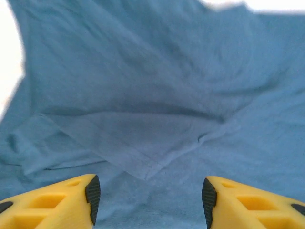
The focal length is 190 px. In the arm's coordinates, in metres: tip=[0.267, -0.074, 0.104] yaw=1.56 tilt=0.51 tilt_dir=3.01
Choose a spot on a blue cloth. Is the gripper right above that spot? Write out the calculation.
Blue cloth: at (143, 158)
Where the gripper would land: (144, 156)
Offset right in the picture ≈ 0.000 m
Offset up in the picture ≈ -0.002 m
Picture right, in the arm's axes = (cos(yaw), sin(yaw)) = (cos(1.56), sin(1.56)) = (0.011, 1.000)
Picture up, in the arm's axes = (-sin(yaw), cos(yaw)) = (-1.000, 0.011)
Move = offset right × picture right + offset up × picture up = 0.000 × (0.011, 1.000) + (-0.002) × (-1.000, 0.011) = (0.002, 0.000) m
Goal = tip + move = (0.267, -0.074) + (0.002, 0.000) = (0.269, -0.074) m
Length of the move = √(0.002² + 0.000²) = 0.002 m
Lined up (within 0.02 m)? 0.002 < 0.02, so yes
